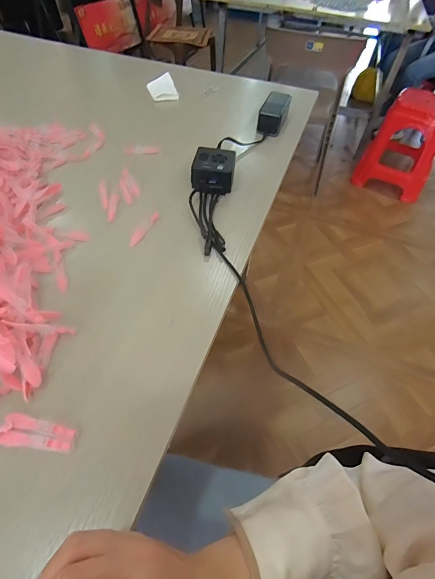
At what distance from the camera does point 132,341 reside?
1.284 ft

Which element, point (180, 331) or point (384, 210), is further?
point (384, 210)

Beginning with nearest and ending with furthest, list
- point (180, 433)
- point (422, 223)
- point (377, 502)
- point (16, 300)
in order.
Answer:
1. point (377, 502)
2. point (16, 300)
3. point (180, 433)
4. point (422, 223)

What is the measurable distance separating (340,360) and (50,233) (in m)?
1.08

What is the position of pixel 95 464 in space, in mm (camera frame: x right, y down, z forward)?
(-117, 168, 304)

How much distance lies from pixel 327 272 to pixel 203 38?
6.524 feet

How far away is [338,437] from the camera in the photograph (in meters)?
1.06

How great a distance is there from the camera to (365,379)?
3.749 ft

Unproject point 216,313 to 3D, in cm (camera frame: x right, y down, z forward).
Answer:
(-0.1, 3.2, 42.3)

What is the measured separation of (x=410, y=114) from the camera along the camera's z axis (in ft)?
5.49

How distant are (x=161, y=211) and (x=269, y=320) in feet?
2.89

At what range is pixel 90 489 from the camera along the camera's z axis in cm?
29.1

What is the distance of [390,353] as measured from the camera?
1.22 m

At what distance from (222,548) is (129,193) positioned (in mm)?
514

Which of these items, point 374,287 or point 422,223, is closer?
point 374,287

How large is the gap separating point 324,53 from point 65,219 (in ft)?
5.06

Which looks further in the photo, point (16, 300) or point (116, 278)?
point (116, 278)

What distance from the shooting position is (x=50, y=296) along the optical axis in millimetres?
418

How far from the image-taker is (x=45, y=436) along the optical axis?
0.31 metres

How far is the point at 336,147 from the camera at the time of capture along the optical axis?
7.487ft

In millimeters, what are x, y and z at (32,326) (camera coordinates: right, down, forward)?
(-217, 43, 371)

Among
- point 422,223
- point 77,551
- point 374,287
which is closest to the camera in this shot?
point 77,551

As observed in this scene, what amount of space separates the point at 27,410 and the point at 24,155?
1.691ft
